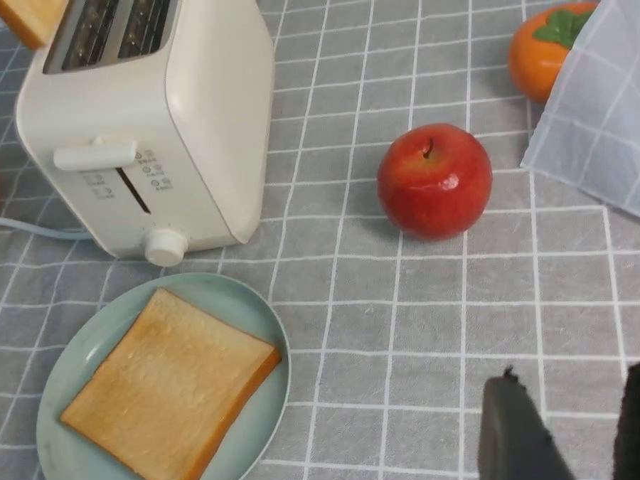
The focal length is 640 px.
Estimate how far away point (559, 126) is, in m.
0.487
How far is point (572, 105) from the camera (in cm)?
47.8
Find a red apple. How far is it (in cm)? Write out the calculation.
Pixel: (435, 178)
Edge pixels: (435, 124), (435, 240)
Span in pixels = 240 − 124 = 116 px
Physical span ≈ 8.1 cm
Distance = focal length × physical span ÷ span in pixels = 640 × 8.1 ÷ 116 = 44.7 cm
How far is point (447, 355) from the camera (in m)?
0.436
